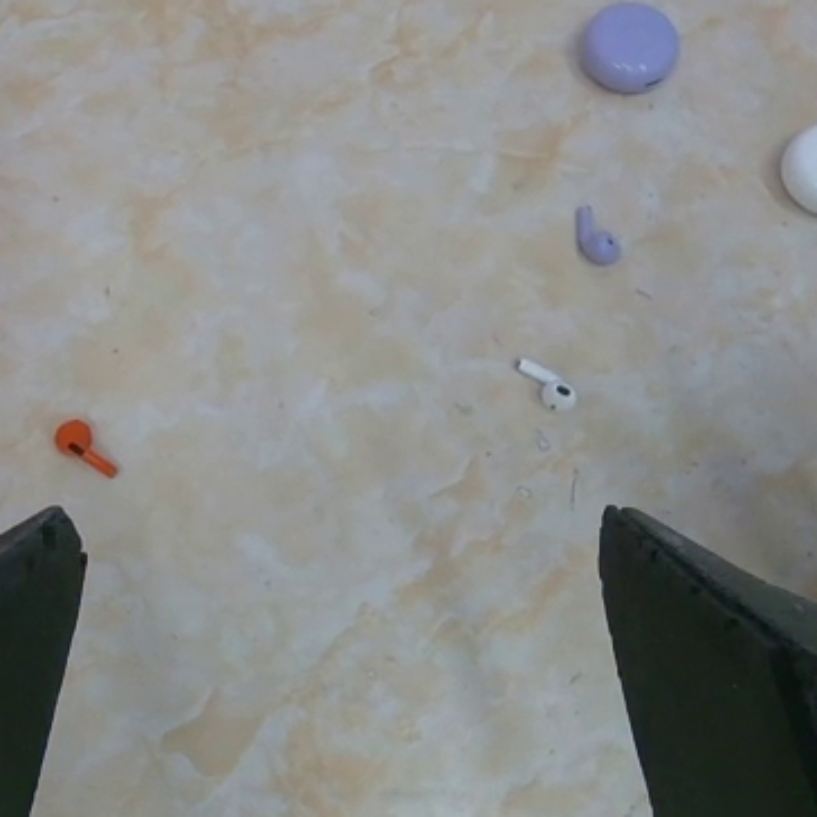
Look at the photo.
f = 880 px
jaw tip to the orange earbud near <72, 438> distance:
267 mm.
